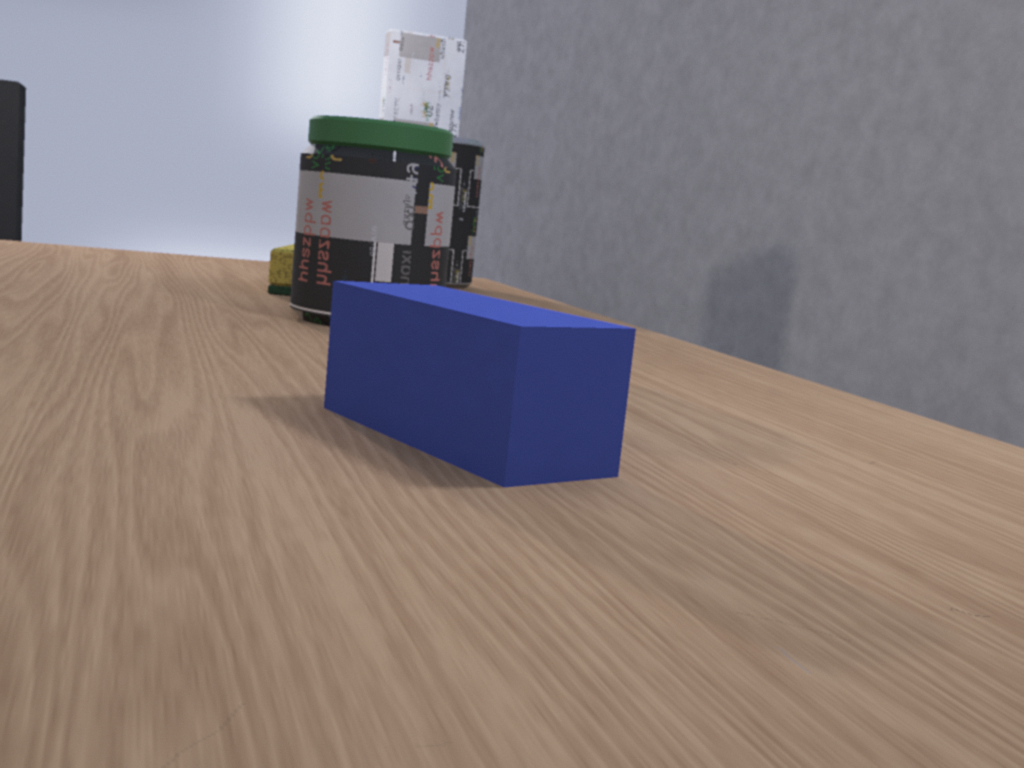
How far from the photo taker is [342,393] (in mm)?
348

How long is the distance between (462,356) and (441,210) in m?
0.293

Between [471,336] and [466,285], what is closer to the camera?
[471,336]

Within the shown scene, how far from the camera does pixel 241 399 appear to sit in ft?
1.176

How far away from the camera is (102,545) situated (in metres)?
0.207

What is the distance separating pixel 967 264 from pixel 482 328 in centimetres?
294.2

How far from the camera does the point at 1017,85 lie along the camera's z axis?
9.234 ft

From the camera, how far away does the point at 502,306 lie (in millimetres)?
323

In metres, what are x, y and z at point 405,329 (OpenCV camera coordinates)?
(-0.031, -0.016, 0.317)

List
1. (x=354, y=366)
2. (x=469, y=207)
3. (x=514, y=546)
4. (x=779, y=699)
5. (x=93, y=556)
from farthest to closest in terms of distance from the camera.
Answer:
(x=469, y=207) → (x=354, y=366) → (x=514, y=546) → (x=93, y=556) → (x=779, y=699)

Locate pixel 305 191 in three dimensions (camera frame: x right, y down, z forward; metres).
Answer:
(-0.107, -0.100, 0.568)

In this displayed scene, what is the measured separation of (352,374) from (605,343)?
0.298 ft

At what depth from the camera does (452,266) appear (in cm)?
89.5

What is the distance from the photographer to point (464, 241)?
0.898 m

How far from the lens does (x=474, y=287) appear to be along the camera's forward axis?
36.94 inches

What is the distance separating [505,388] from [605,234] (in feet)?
13.778

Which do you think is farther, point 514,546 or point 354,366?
point 354,366

